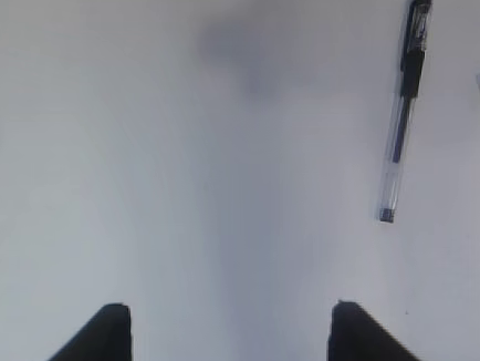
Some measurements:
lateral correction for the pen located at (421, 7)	Right
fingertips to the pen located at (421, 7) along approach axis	0.28 m
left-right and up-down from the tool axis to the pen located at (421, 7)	Right: 0.13 m and up: 0.06 m
